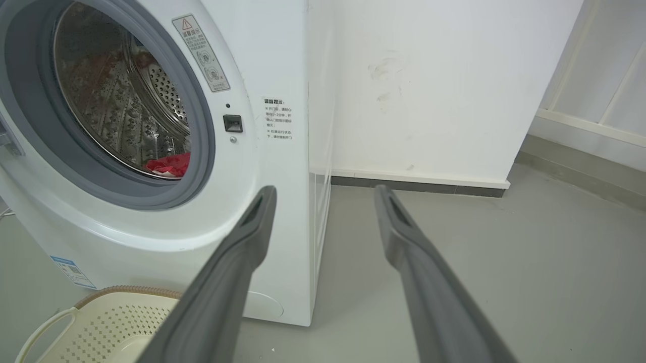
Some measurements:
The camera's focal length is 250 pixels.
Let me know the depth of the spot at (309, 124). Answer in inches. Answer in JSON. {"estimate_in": 11.3}
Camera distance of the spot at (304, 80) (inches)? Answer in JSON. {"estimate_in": 10.3}
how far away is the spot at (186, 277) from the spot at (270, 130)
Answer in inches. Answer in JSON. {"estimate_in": 15.0}
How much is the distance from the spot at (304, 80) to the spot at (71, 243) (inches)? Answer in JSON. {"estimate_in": 23.4}
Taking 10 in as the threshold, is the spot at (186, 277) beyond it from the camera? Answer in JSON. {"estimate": true}
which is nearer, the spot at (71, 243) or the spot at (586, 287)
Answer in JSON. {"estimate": "spot at (71, 243)"}
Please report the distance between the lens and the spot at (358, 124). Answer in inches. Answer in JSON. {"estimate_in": 35.5}
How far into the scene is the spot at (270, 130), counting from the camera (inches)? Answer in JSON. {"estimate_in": 11.6}
